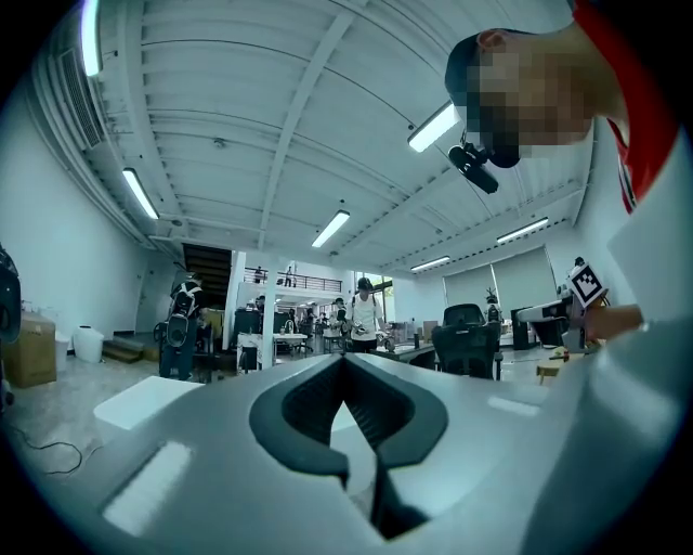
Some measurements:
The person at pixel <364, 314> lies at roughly 2.21 meters from the camera.
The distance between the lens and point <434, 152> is 1.55 meters.
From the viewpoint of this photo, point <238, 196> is 2.23 meters away.
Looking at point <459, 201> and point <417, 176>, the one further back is point <459, 201>.
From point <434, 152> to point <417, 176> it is 0.42 meters.
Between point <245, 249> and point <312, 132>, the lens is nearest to point <312, 132>.
